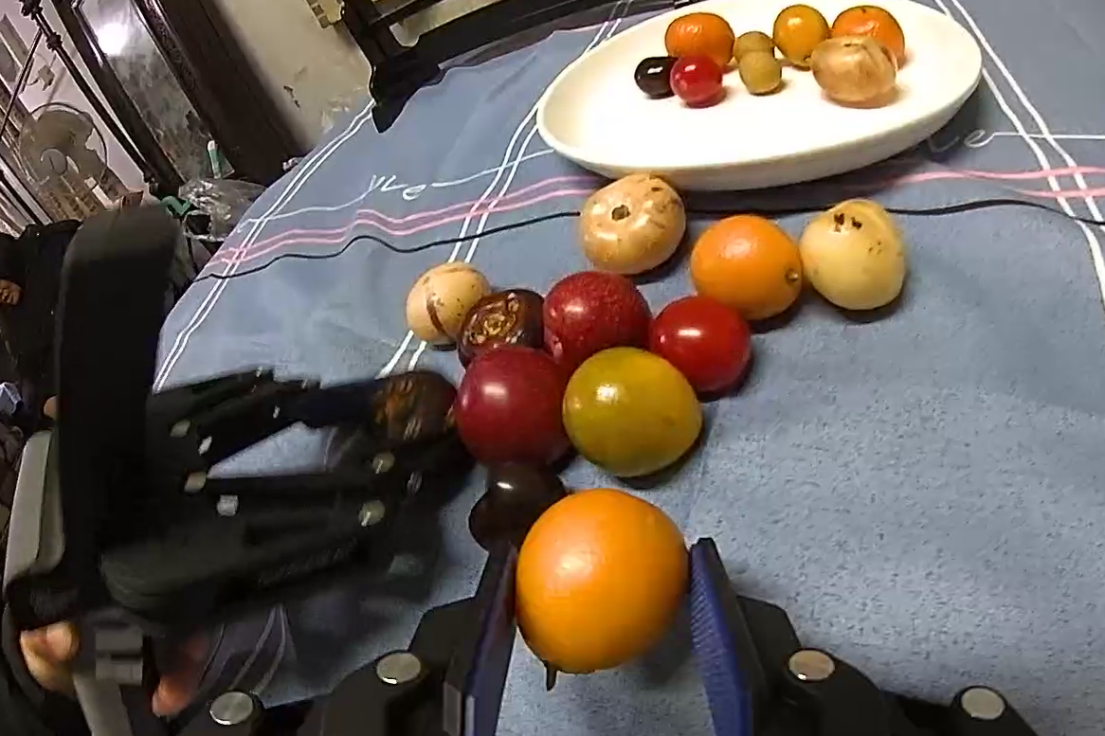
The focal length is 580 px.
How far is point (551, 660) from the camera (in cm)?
10.6
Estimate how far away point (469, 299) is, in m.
0.251
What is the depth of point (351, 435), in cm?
24.2
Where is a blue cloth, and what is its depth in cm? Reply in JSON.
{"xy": [995, 502], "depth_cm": 13.2}
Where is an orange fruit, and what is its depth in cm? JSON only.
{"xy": [602, 578], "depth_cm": 10.3}
